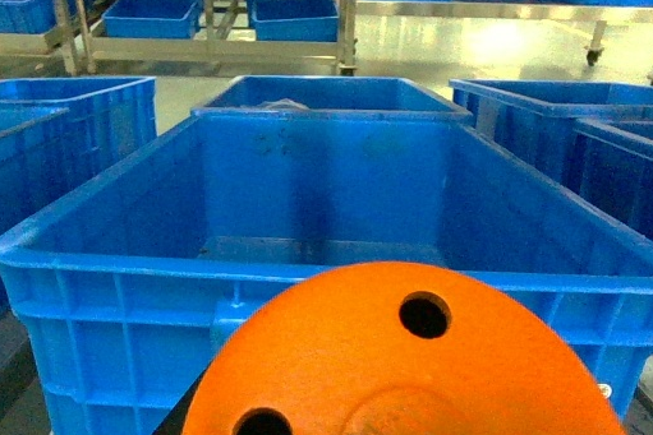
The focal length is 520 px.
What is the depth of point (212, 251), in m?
0.615
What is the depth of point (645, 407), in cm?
41.4
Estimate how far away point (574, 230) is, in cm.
30.8
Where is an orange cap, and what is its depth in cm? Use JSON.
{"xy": [409, 417], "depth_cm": 6.5}
